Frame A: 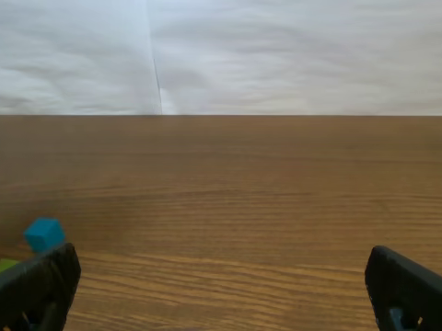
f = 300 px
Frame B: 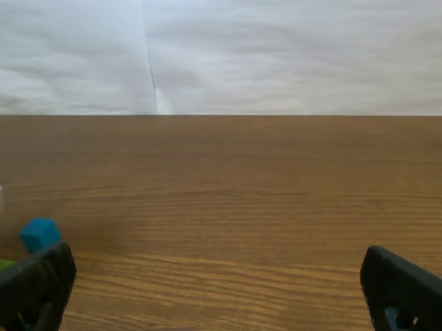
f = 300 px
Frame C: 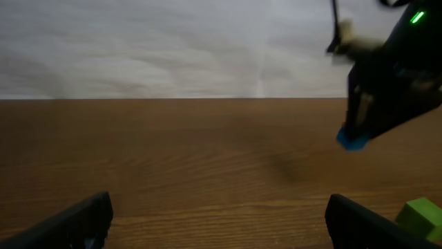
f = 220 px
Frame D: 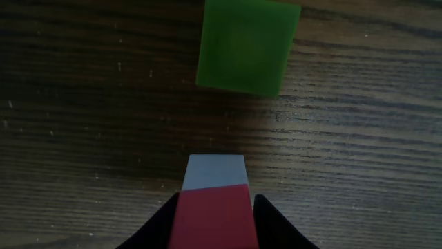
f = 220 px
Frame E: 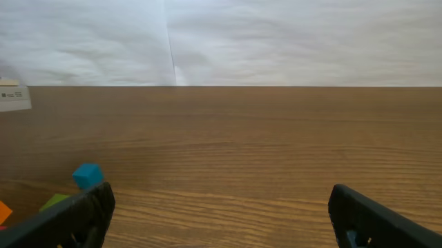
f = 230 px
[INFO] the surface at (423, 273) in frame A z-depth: 3.0 inches
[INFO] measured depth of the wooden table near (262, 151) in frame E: 15.4 inches
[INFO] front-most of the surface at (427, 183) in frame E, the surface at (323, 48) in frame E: the surface at (427, 183) in frame E
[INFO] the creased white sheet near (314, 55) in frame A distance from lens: 21.8 inches
